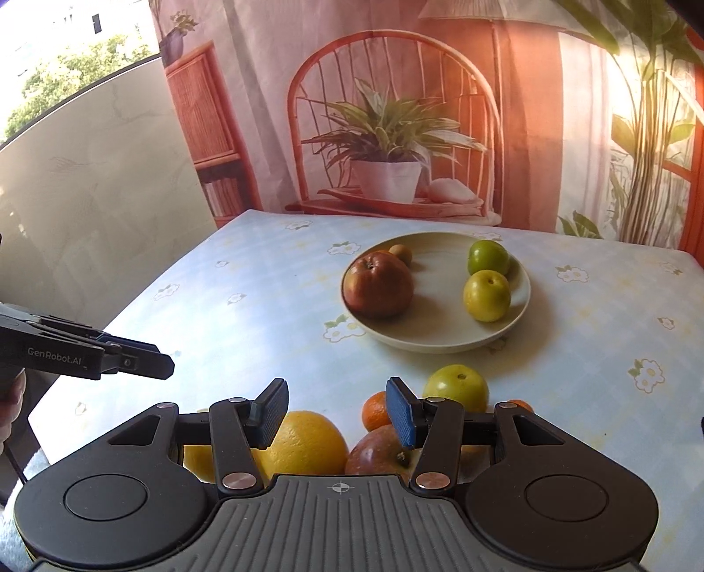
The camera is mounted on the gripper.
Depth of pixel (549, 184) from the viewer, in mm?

approximately 455 mm

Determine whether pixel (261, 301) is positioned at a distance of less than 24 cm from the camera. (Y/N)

N

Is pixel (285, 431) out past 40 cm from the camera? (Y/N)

N

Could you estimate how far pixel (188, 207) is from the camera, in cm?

approximately 97.4 cm

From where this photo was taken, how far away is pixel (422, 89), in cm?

approximately 44.1 cm

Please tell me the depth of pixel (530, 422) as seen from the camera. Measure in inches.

approximately 2.9 in

